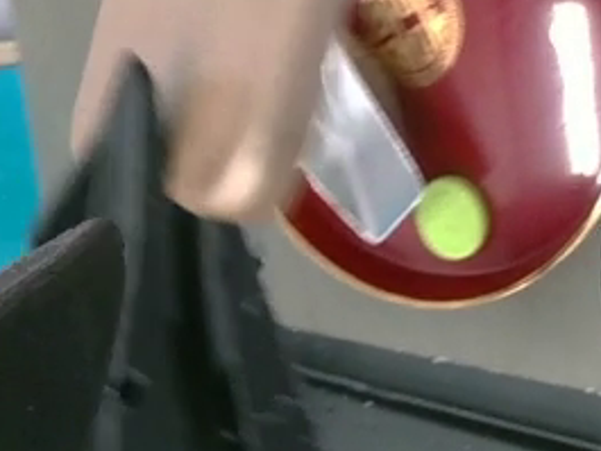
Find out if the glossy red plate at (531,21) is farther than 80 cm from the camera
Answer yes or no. No.
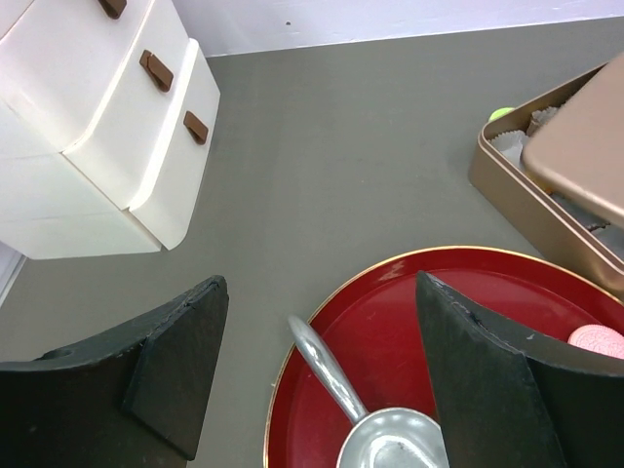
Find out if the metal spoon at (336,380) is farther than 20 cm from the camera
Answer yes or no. Yes.
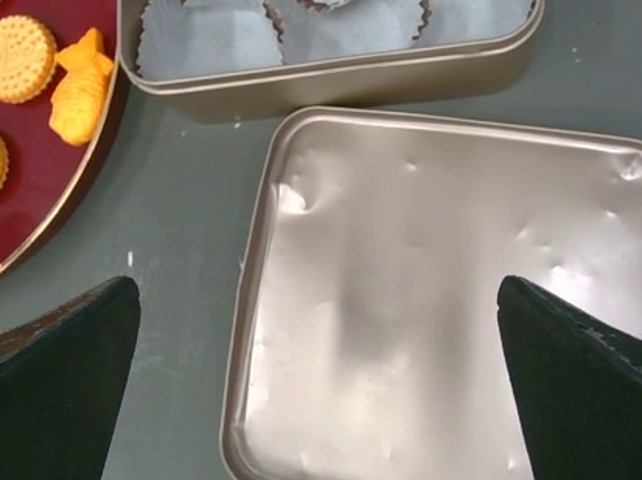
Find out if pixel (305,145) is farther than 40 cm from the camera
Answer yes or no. No.
